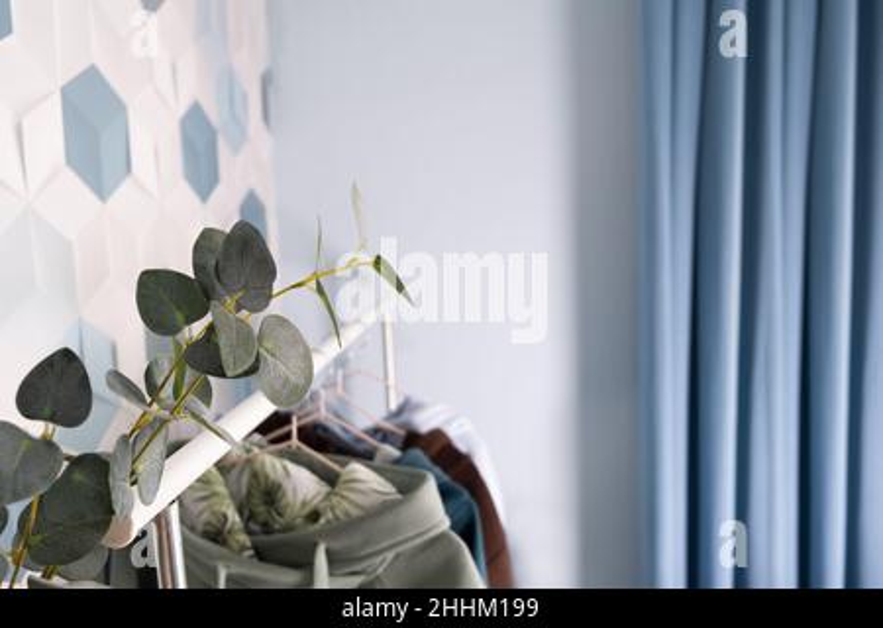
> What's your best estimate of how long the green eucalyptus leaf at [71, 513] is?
74 millimeters
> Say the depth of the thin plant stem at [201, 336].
871 millimeters
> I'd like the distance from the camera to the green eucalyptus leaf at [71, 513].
831 millimeters
